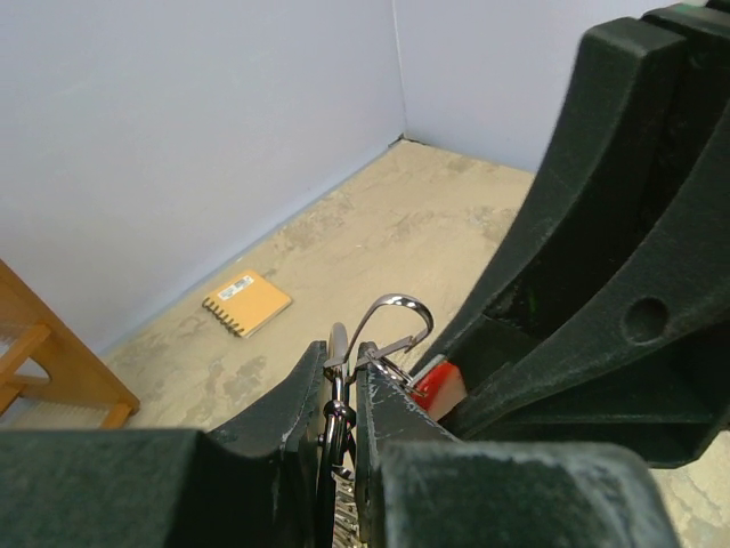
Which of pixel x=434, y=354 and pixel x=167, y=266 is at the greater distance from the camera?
pixel x=167, y=266
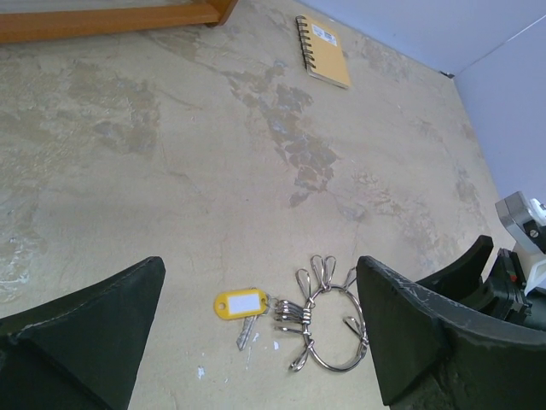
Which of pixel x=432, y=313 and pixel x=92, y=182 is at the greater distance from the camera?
pixel x=92, y=182
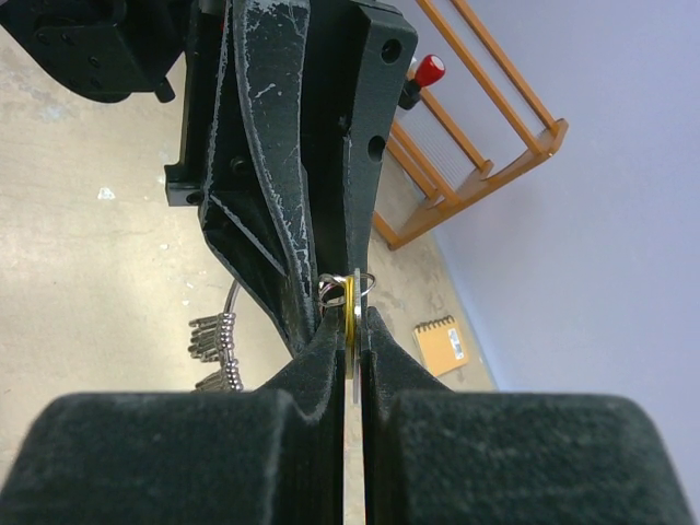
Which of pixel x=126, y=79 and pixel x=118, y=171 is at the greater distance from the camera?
pixel x=118, y=171
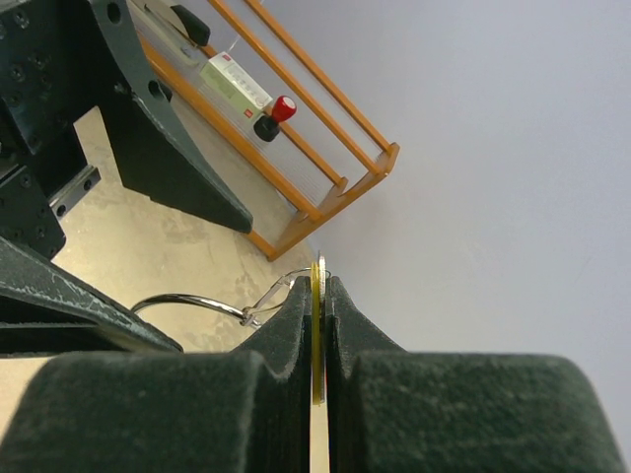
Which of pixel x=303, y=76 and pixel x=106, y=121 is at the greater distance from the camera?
pixel x=303, y=76
